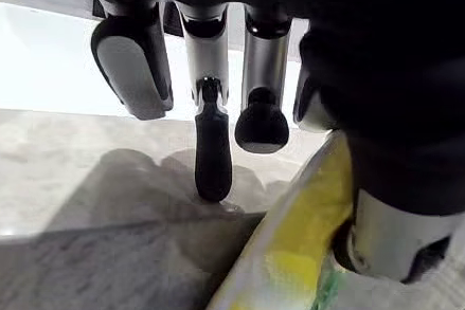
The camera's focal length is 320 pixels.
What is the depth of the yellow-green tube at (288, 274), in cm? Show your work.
Real span: about 3.4 cm
Edge pixels: (244, 246), (332, 301)
Span in pixels = sqrt((332 - 244)^2 + (301 - 246)^2) = 104 px
Distance from the camera = focal length * real span / span in pixels = 320 * 3.4 / 104 = 10.5 cm
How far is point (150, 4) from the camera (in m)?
0.091
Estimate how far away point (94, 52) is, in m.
0.097
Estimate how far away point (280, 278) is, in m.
0.100
